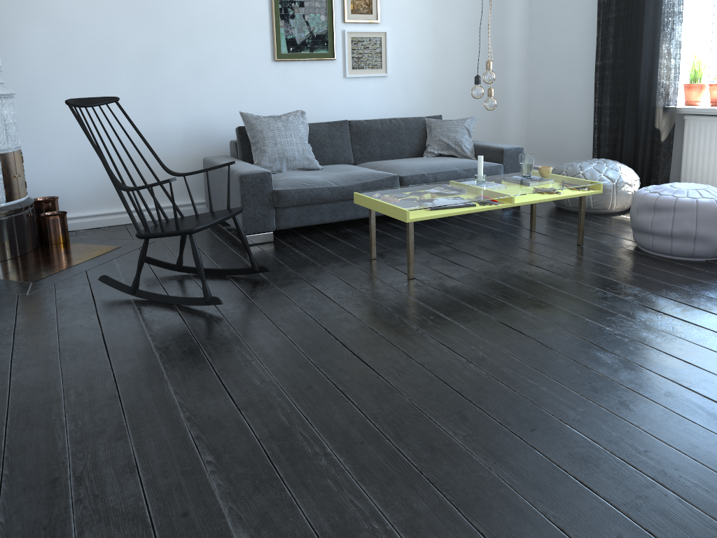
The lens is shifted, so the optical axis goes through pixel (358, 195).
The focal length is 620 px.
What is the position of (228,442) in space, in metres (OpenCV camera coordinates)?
(-0.39, 0.75, 1.87)

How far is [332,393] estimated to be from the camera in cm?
214

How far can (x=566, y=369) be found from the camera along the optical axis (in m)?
2.26

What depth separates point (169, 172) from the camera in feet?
11.1

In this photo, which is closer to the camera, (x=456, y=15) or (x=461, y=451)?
(x=461, y=451)

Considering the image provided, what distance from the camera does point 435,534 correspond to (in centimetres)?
147

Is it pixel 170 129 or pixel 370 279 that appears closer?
pixel 370 279

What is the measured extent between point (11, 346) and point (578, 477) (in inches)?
88.9

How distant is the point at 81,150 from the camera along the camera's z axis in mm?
4551

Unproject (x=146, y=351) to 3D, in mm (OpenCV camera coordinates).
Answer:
(-863, 634, 2511)

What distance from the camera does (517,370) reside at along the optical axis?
227cm

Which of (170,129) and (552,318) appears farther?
(170,129)

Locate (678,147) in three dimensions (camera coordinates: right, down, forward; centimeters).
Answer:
(263, -39, 506)

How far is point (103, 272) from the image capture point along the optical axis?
11.7 ft

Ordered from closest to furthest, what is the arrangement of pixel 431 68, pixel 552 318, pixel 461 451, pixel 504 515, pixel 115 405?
pixel 504 515 → pixel 461 451 → pixel 115 405 → pixel 552 318 → pixel 431 68

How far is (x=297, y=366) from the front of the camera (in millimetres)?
2343

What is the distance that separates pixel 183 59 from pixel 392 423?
365 cm

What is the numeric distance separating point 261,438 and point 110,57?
139 inches

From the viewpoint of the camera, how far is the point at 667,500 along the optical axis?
1566 millimetres

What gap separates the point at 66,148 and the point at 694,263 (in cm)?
421

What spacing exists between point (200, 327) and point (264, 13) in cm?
307

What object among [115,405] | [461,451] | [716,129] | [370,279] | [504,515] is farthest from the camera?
[716,129]

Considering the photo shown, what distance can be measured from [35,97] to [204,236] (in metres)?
1.55
